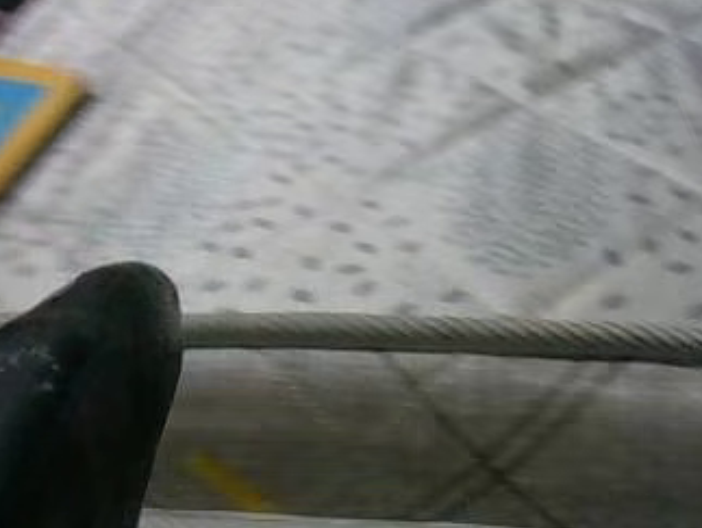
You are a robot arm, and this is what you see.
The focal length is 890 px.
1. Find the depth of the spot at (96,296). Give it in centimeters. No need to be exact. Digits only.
9
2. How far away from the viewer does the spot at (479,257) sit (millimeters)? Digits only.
315
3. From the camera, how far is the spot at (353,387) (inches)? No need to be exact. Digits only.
11
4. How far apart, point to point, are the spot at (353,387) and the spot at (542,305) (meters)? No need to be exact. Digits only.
0.07
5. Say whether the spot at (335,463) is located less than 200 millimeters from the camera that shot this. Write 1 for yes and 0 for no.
0
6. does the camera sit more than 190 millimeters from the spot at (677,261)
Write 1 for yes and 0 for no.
1
